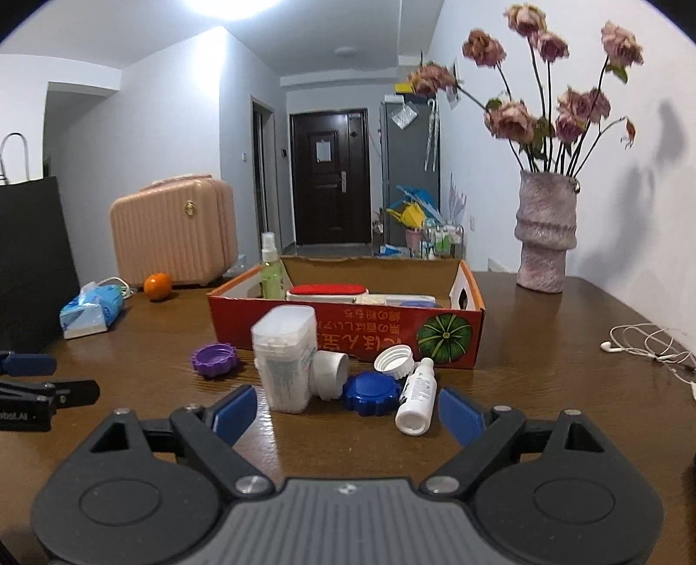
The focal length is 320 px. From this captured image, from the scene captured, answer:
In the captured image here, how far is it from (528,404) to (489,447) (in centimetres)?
25.4

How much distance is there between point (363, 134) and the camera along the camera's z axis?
4278 mm

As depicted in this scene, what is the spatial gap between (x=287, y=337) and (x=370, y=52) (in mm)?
4293

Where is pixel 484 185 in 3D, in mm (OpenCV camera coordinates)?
(738, -703, 1565)

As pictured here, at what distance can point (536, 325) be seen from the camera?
0.435m

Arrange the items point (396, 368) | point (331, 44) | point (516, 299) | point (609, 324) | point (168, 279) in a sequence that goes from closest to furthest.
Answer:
1. point (396, 368)
2. point (609, 324)
3. point (516, 299)
4. point (168, 279)
5. point (331, 44)

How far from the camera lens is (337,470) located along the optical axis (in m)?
0.223

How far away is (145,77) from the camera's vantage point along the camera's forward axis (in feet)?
7.098

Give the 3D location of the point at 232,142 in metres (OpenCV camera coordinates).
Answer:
(-1.153, -1.687, 2.715)

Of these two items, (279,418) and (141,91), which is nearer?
(279,418)

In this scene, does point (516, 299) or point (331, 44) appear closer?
point (516, 299)

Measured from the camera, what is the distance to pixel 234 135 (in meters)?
2.736

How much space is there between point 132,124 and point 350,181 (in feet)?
10.382

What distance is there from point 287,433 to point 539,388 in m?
0.258

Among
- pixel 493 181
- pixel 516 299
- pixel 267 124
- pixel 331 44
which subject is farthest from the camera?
pixel 267 124

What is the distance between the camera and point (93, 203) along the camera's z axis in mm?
2688

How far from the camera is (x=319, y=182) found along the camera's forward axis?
4612 mm

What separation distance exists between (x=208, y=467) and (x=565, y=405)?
32.4 centimetres

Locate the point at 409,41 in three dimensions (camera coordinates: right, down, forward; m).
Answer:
(0.630, -2.831, 2.435)

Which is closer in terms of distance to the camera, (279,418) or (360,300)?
(279,418)

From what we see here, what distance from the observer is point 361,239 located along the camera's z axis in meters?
4.904

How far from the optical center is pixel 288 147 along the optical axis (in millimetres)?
4400

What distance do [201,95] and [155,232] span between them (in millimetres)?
2648
